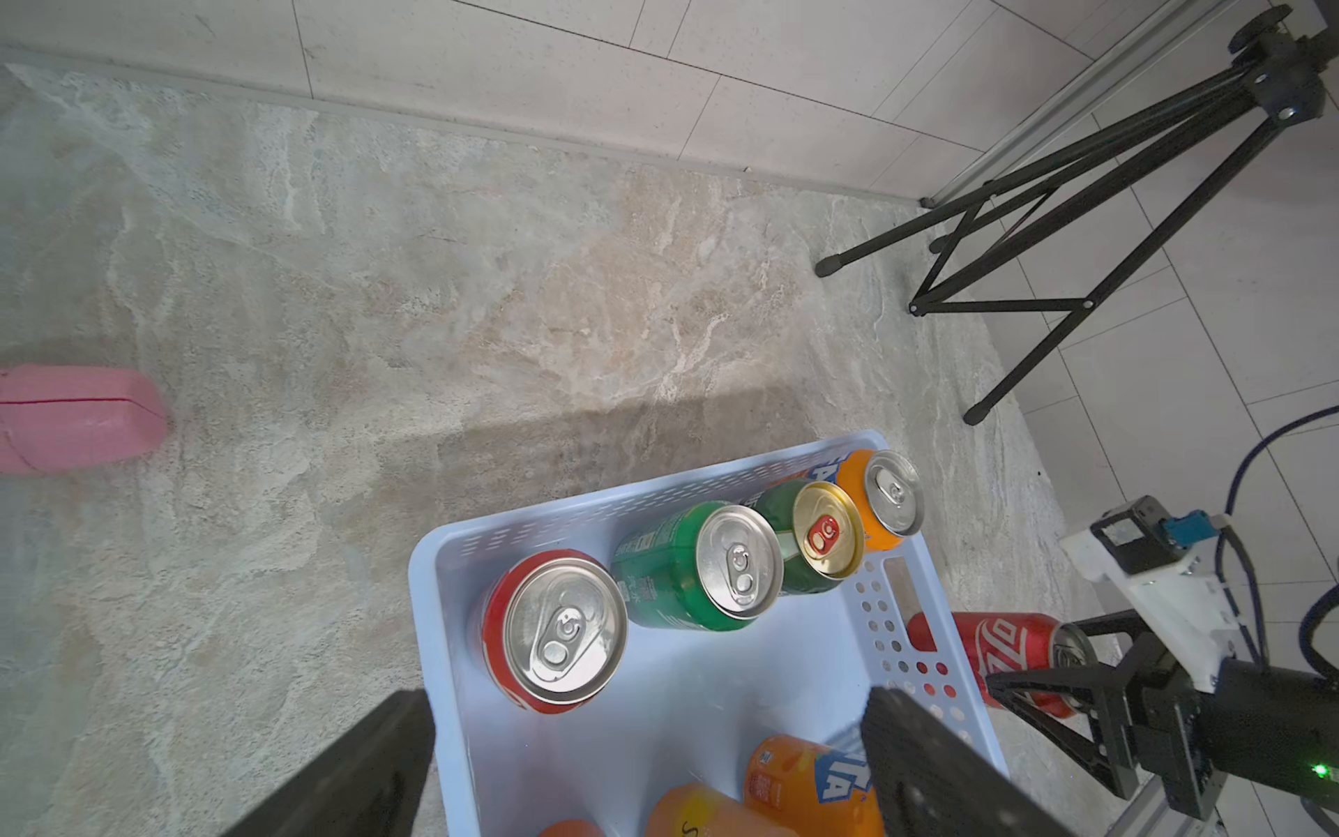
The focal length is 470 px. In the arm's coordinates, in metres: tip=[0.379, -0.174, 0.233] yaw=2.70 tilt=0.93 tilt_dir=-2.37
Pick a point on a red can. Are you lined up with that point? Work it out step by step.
Red can: at (555, 630)
Where the gripper would land if lowered straight down: (537, 673)
Gap right in the picture ~ 0.005 m
Gap up in the picture ~ 0.015 m
Picture right, in the arm's axes = (cos(yaw), sin(yaw)) = (cos(2.70), sin(2.70)) = (-0.904, 0.427)
Picture up, in the arm's axes = (-sin(yaw), cos(yaw)) = (-0.427, -0.904)
Move = gap right * picture right + gap up * picture up = 0.005 * (-0.904, 0.427) + 0.015 * (-0.427, -0.904) = (-0.011, -0.011) m
New position = tip + move = (0.379, -0.174) + (-0.011, -0.011) = (0.368, -0.185) m
Distance to move = sqrt((-0.011)**2 + (-0.011)**2) = 0.016 m
Lined up (within 0.02 m)? 0.016 < 0.02, so yes
